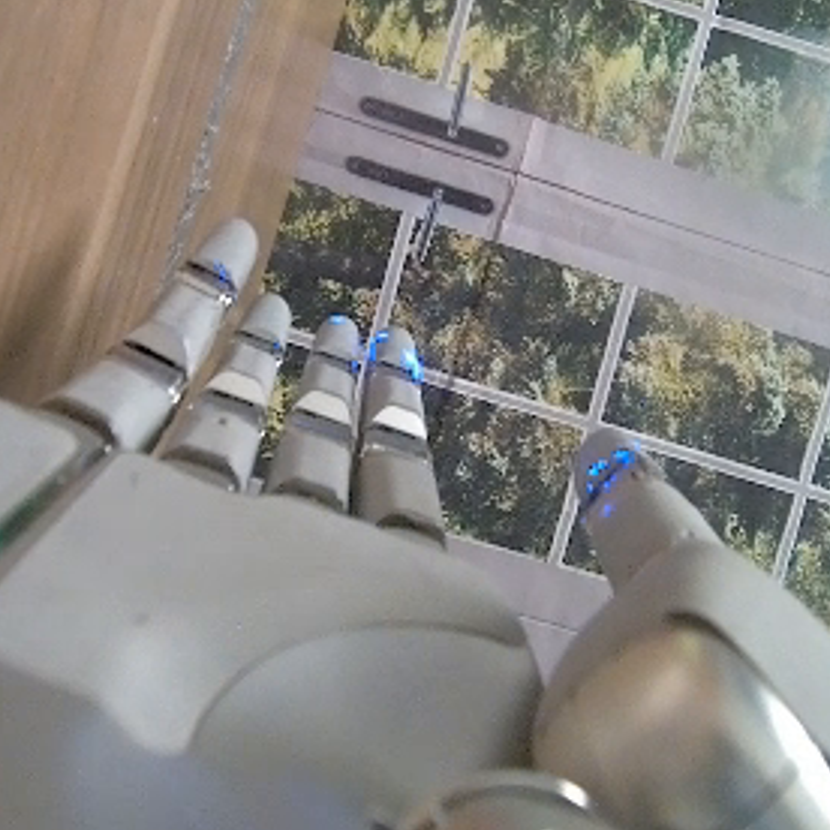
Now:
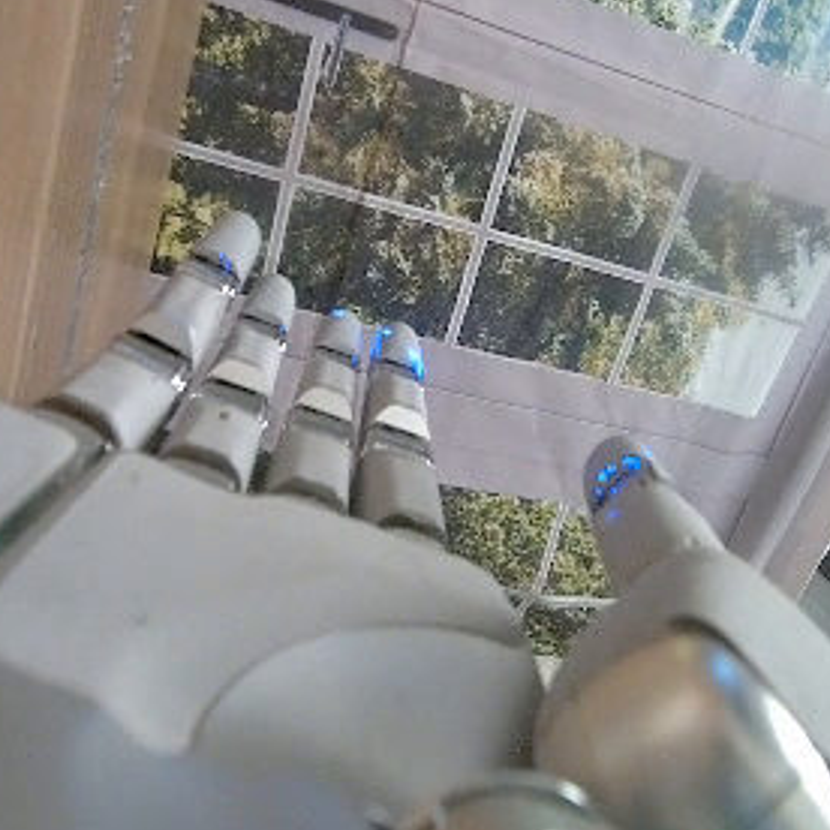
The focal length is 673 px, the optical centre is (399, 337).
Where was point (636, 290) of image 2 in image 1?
[783, 501]
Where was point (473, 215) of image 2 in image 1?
[580, 405]
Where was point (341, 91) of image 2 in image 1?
[431, 267]
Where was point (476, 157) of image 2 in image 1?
[582, 340]
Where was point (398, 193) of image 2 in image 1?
[492, 379]
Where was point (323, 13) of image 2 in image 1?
[414, 188]
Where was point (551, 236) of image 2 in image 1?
[675, 432]
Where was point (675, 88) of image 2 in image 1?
[809, 266]
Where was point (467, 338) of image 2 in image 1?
[576, 555]
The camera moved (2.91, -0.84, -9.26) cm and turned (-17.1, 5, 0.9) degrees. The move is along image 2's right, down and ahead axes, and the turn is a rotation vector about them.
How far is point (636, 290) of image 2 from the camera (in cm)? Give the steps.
In image 1: (783, 501)
Lens distortion: small, but non-square pixels can throw off triangulation
Depth ≈ 71.0 cm
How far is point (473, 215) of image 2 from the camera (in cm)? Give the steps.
In image 1: (580, 405)
Lens distortion: small, but non-square pixels can throw off triangulation
Depth ≈ 65.8 cm
